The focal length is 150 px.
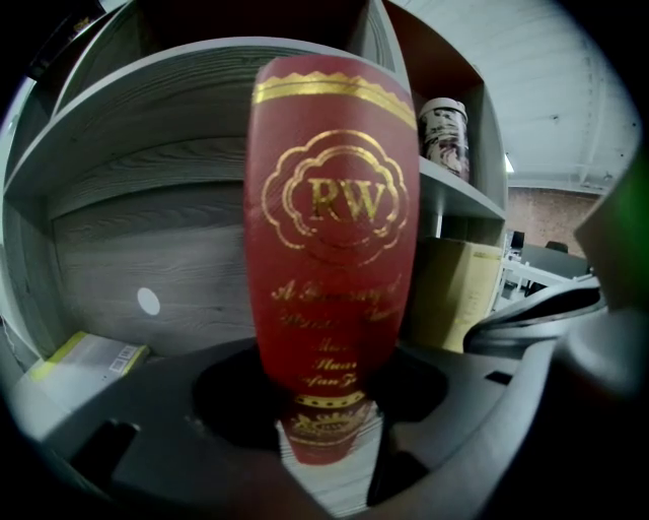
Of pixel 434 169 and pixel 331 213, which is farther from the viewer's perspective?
pixel 434 169

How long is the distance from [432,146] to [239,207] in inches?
11.80

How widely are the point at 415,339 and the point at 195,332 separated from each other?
35.6 centimetres

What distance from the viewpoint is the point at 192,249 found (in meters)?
0.163

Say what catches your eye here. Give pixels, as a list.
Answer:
- ribbed white ceiling [537, 91]
- brick wall [552, 213]

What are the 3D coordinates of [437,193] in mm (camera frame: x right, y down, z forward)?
(107, -62, 118)

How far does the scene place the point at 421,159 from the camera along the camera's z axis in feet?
0.255

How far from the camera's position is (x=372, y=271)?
0.048m

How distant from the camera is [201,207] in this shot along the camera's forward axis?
0.154 m

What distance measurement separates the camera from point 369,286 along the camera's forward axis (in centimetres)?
4.9

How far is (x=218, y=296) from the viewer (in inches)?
7.38

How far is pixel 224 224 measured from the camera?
0.554 feet

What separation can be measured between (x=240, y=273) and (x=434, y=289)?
26.8cm

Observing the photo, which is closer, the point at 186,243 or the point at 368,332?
the point at 368,332

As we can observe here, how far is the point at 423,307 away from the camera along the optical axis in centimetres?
21.0

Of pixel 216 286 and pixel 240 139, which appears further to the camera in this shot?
pixel 216 286

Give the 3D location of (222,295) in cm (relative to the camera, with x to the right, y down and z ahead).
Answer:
(-14.2, 4.9, 18.9)

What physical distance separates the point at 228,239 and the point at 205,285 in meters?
0.076
